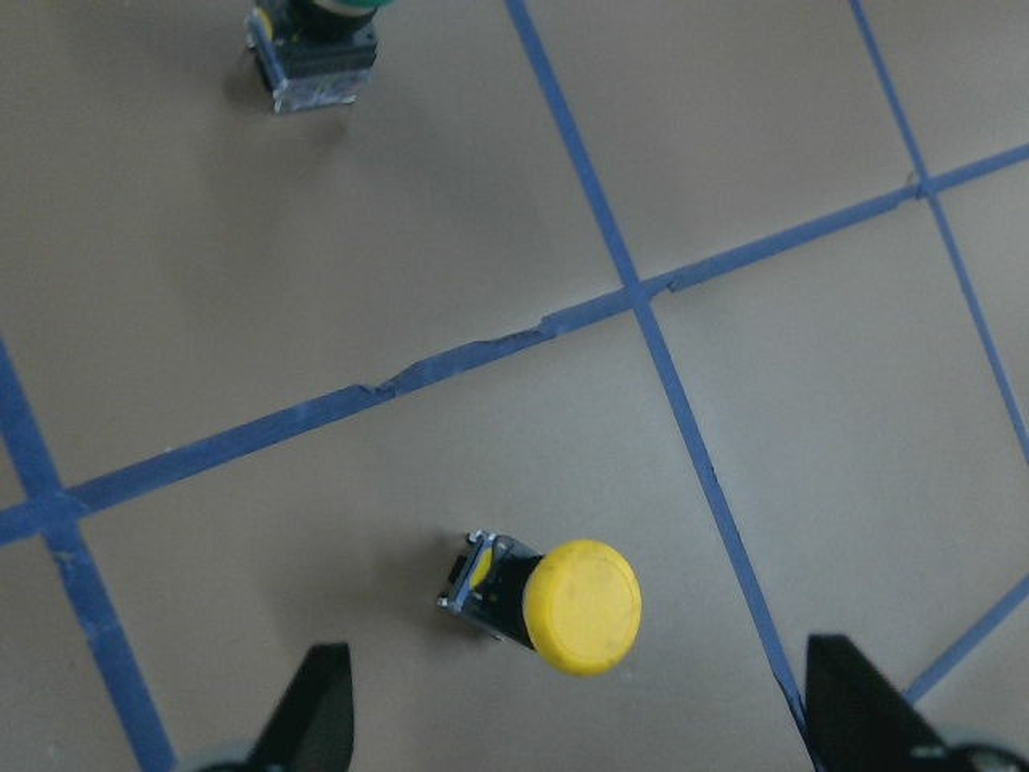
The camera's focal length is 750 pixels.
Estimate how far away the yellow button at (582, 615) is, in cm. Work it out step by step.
Real size ≈ 3.5 cm
Endpoints: (582, 541), (582, 674)
Size in the image = 674 − 541 = 133 px
Depth = focal length × real size ÷ size in the image = 750 × 3.5 ÷ 133 = 19.7 cm
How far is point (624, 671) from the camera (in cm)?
30.4
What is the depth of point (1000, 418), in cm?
44.0
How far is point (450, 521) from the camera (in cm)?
28.1
